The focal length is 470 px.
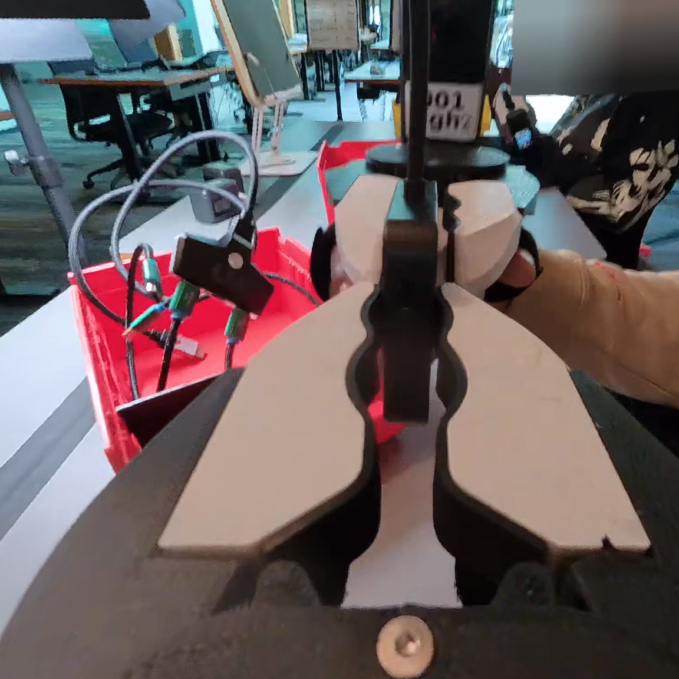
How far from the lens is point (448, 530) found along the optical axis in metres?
0.074

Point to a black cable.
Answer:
(419, 2)

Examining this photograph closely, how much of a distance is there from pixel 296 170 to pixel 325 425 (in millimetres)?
1133

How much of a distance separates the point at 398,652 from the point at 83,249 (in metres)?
0.822

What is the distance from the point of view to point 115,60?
160.96 inches

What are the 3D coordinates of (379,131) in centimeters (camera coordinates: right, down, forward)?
(14.0, -65.2, 146.0)

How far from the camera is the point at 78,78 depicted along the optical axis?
2.953 metres

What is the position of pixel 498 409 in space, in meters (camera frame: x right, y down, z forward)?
(0.029, 0.012, 0.082)

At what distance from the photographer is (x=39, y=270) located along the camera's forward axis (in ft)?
8.529

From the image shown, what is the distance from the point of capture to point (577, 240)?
0.699m

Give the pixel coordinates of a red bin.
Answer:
[100,344]

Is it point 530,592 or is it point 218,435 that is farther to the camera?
point 218,435

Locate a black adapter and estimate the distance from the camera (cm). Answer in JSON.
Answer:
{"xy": [220, 271], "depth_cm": 44.0}

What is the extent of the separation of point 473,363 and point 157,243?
790mm

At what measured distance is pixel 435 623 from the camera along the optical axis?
52mm

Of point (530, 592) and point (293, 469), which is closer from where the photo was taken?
point (530, 592)

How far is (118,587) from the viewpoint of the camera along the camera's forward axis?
0.211 feet

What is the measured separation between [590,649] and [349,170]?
8.41 inches

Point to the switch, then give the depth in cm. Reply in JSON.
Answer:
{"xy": [405, 369], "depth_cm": 12.6}

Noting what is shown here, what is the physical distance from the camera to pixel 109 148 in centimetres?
478.2
